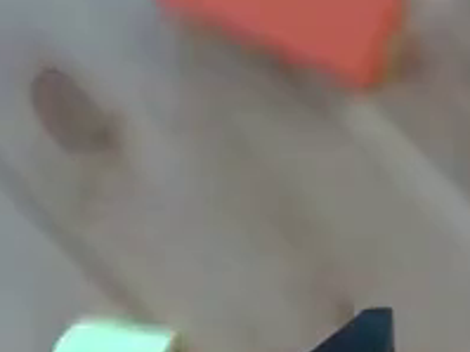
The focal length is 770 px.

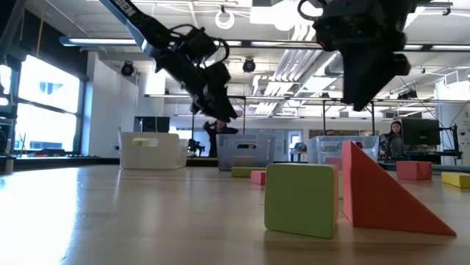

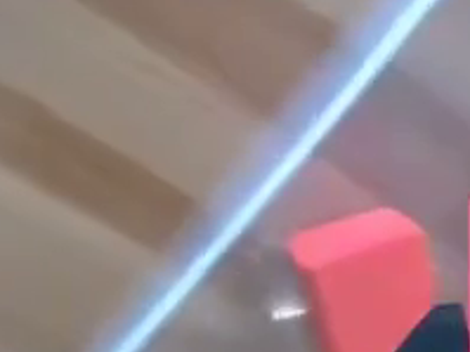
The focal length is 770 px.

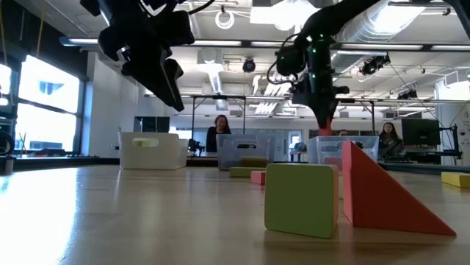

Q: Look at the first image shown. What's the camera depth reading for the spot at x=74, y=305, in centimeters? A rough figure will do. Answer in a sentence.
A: I'd estimate 25 centimeters.
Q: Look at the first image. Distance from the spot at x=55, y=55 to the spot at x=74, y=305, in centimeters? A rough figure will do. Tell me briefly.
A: roughly 7 centimeters
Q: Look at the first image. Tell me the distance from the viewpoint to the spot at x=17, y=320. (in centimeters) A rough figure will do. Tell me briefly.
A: Depth: 25 centimeters.
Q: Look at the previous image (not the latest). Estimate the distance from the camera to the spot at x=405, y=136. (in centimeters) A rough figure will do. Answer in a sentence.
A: That's 21 centimeters.
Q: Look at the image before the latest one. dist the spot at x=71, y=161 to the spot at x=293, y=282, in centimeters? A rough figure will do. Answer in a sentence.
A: My estimate is 7 centimeters.
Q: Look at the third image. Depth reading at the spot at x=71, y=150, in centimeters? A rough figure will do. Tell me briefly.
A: About 21 centimeters.
